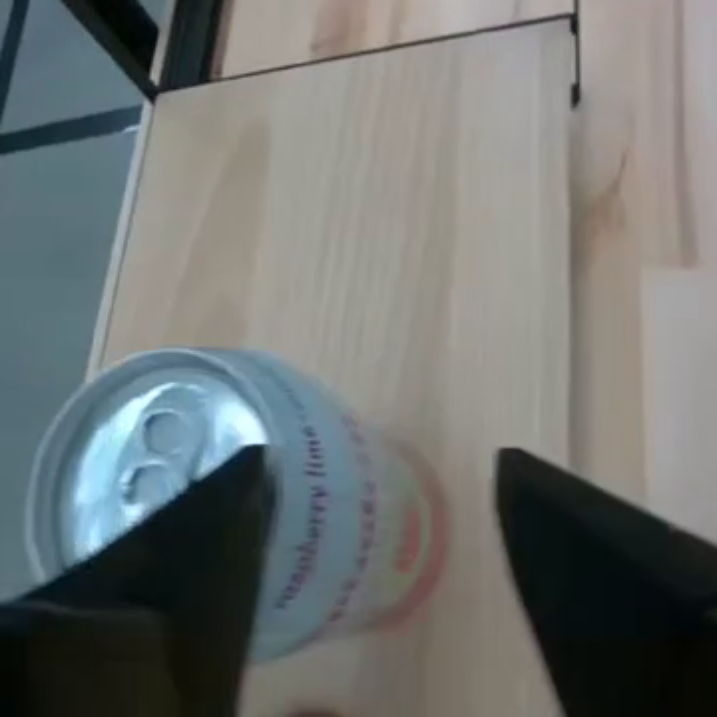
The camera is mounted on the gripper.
If the hand keeps moving straight where it points, how far until the fingertips are level with the can?
A) 6.0 cm
B) 10.7 cm
C) 3.3 cm
D) 1.9 cm
D) 1.9 cm

Determine whether the can is positioned to the right of the gripper in the frame.
A) No
B) Yes
A) No

